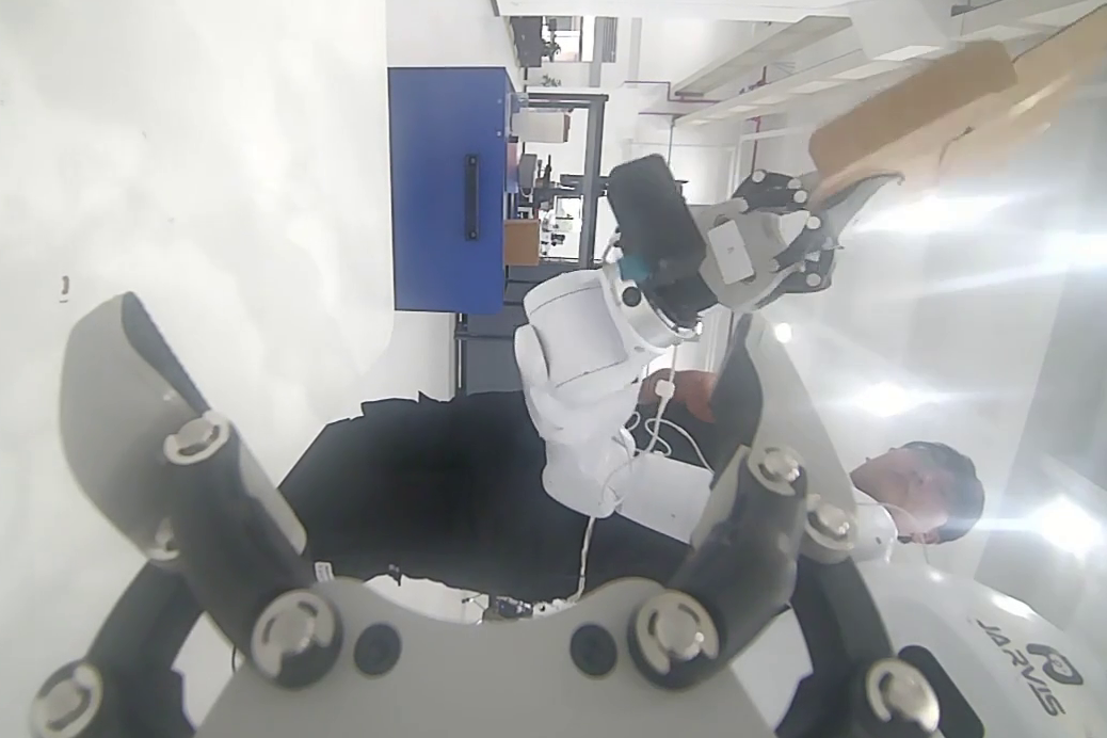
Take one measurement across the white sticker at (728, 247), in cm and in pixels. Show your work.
Real size ≈ 3.9 cm
Edge pixels: (720, 225), (740, 280)
Size in pixels = √((740 - 720)² + (280 - 225)²) = 59 px
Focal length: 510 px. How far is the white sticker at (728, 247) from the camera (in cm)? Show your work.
Distance from the camera = focal length · real size / size in pixels = 510 · 3.9 / 59 = 33.7 cm
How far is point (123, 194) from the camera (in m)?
0.247
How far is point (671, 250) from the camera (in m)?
0.297
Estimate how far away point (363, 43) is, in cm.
57.3
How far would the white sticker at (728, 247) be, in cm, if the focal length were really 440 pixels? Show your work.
Distance from the camera = focal length · real size / size in pixels = 440 · 3.9 / 59 = 29.1 cm
